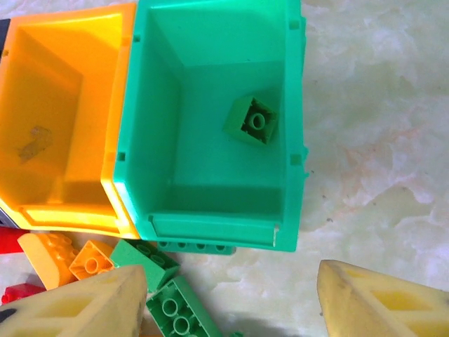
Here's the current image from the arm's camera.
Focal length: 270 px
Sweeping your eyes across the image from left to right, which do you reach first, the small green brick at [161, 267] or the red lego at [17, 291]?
the red lego
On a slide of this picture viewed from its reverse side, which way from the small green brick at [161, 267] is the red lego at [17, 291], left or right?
right
